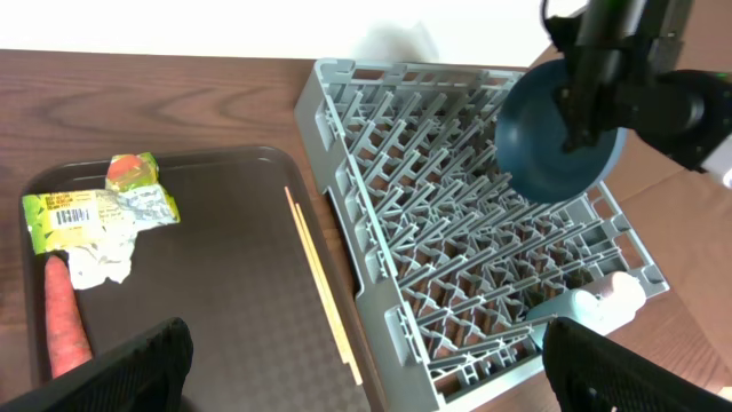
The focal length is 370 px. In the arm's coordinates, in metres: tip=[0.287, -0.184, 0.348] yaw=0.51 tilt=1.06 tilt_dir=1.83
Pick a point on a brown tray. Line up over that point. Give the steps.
Brown tray: pixel (220, 275)
Going straight down, the gripper lands at: (223, 407)
Gap right in the picture ~ -0.030 m
Gap up in the picture ~ 0.133 m
Picture right, in the arm's axes = (cos(yaw), sin(yaw)) = (cos(0.51), sin(0.51)) = (0.873, 0.488)
Picture up, in the arm's axes = (-sin(yaw), cos(yaw)) = (-0.488, 0.873)
Move = gap right * picture right + gap up * picture up = -0.030 * (0.873, 0.488) + 0.133 * (-0.488, 0.873) = (-0.091, 0.101) m
Goal = tip + move = (0.287, -0.184) + (-0.091, 0.101) = (0.196, -0.083) m
Length of the move = sqrt((-0.091)**2 + 0.101**2) = 0.136 m
Lined up to begin with (within 0.02 m)? 0.136 >= 0.02, so no
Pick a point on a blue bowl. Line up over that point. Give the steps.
Blue bowl: pixel (555, 175)
Going straight down, the gripper lands at: (223, 407)
Gap right in the picture ~ 0.304 m
Gap up in the picture ~ 0.241 m
Picture right, in the arm's axes = (cos(yaw), sin(yaw)) = (cos(0.51), sin(0.51)) = (0.873, 0.488)
Picture up, in the arm's axes = (-sin(yaw), cos(yaw)) = (-0.488, 0.873)
Move = gap right * picture right + gap up * picture up = 0.304 * (0.873, 0.488) + 0.241 * (-0.488, 0.873) = (0.148, 0.359) m
Goal = tip + move = (0.287, -0.184) + (0.148, 0.359) = (0.435, 0.175) m
Length of the move = sqrt(0.148**2 + 0.359**2) = 0.388 m
Lined up to begin with (within 0.02 m)? 0.388 >= 0.02, so no
